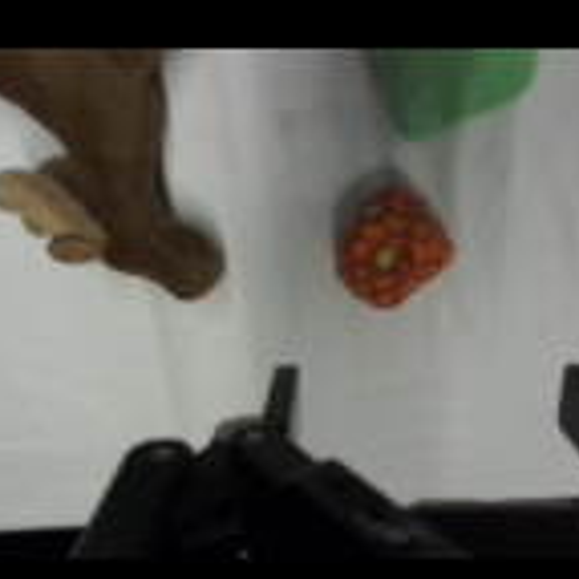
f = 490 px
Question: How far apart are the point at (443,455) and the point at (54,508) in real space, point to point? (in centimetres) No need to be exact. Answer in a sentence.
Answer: Going straight from the point at (443,455) to the point at (54,508) covers 32 centimetres.

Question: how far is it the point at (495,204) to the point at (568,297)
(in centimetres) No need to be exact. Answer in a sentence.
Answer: The vector from the point at (495,204) to the point at (568,297) has a length of 8 centimetres.

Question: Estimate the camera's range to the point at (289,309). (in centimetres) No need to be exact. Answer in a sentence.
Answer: The camera's distance to the point at (289,309) comes out to 33 centimetres.

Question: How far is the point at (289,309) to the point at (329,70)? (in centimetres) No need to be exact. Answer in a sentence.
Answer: The distance of the point at (289,309) from the point at (329,70) is about 15 centimetres.

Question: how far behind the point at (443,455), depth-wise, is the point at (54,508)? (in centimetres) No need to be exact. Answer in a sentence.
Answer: The camera's distance to the point at (54,508) is greater than its distance to the point at (443,455) by 6 centimetres.

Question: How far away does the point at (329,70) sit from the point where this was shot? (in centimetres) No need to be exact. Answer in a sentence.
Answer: The camera sees the point at (329,70) at a depth of 28 centimetres.

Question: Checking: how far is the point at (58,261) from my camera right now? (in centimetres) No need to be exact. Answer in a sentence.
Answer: The distance from the camera to the point at (58,261) is 27 centimetres.

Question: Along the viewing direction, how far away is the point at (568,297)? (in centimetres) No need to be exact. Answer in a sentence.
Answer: Seen from the camera, the point at (568,297) lies at a depth of 30 centimetres.

